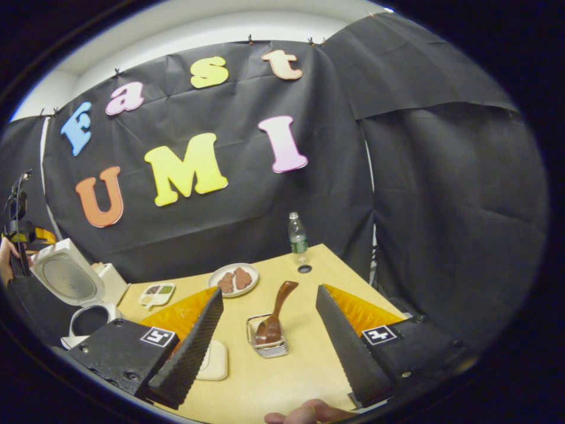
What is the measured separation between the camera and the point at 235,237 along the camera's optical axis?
2.757 feet

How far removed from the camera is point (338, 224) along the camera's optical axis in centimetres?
96.5

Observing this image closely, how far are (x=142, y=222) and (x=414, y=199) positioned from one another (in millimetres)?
1282

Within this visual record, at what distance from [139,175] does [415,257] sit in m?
1.426

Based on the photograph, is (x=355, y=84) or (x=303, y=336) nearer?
(x=303, y=336)

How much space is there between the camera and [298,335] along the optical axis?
363mm

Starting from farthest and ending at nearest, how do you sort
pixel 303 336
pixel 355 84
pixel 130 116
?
pixel 355 84, pixel 130 116, pixel 303 336

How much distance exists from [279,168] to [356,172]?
427mm

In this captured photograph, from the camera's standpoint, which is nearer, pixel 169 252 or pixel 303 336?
pixel 303 336

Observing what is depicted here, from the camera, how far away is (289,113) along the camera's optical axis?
819 millimetres

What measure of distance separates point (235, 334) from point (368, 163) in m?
1.064

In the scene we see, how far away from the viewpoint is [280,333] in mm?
316

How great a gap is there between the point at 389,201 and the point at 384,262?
0.430 m

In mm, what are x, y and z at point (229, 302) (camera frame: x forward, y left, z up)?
(533, 169, -336)

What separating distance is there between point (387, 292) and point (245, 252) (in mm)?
945

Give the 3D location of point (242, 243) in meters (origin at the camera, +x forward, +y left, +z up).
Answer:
(0.855, 0.187, -0.167)

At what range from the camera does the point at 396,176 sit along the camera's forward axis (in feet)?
2.593

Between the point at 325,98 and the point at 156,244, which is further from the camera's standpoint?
the point at 325,98

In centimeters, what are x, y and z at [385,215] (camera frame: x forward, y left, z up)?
(93.2, -56.9, -2.1)

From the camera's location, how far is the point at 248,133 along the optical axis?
2.639 ft

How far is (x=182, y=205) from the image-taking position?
769 mm

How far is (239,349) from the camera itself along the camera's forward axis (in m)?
0.334

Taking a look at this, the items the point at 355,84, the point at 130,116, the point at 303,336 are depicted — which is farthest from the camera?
the point at 355,84
